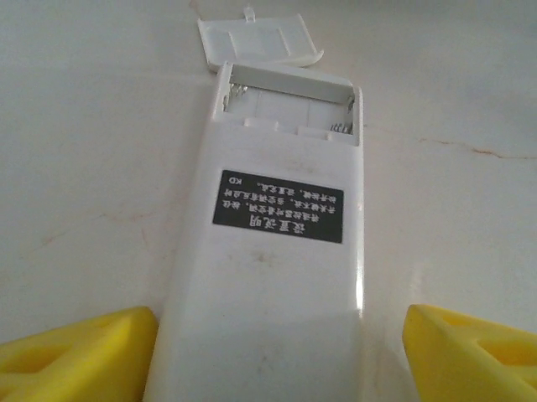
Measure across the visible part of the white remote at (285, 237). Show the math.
True size ~ 5.1 cm
Edges: (183, 230), (363, 243)
Apparent size = sqrt((363 - 183)**2 + (243 - 230)**2) = 180 px
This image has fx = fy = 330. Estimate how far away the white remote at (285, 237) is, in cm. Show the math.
Distance from the camera = focal length * true size / apparent size = 330 * 5.1 / 180 = 9.3 cm
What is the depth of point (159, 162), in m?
0.12
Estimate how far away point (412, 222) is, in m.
0.12
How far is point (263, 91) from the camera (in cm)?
12.2
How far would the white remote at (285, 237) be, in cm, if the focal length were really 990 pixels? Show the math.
Distance from the camera = focal length * true size / apparent size = 990 * 5.1 / 180 = 28.1 cm
